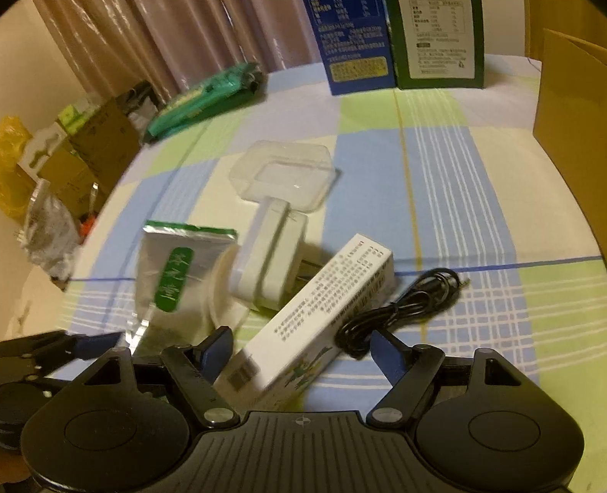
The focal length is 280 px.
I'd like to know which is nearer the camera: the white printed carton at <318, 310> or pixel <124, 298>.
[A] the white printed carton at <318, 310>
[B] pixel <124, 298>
A
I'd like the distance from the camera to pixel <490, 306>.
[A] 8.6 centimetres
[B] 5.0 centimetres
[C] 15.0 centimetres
C
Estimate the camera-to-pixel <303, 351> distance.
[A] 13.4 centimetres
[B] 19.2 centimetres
A
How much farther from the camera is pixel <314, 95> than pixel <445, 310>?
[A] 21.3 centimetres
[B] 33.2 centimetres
A
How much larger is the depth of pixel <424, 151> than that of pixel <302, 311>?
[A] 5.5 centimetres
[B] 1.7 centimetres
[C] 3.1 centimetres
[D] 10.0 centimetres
D
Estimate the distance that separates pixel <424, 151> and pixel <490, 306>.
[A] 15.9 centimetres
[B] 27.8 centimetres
A
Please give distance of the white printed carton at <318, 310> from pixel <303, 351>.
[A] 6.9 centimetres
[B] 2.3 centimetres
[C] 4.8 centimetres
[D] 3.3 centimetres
B
